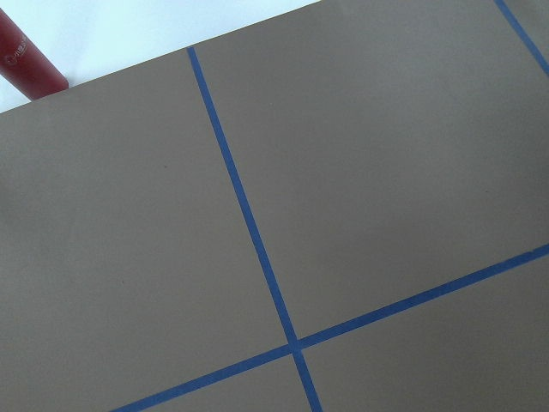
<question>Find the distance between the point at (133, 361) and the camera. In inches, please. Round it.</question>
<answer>16</answer>
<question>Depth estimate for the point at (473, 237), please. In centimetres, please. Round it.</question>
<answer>43</answer>
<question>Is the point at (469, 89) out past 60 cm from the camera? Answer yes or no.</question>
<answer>no</answer>
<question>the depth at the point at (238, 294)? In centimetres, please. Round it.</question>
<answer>43</answer>
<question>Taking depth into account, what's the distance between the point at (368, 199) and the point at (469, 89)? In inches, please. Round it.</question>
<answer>7</answer>
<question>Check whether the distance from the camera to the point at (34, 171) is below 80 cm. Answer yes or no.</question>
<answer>yes</answer>
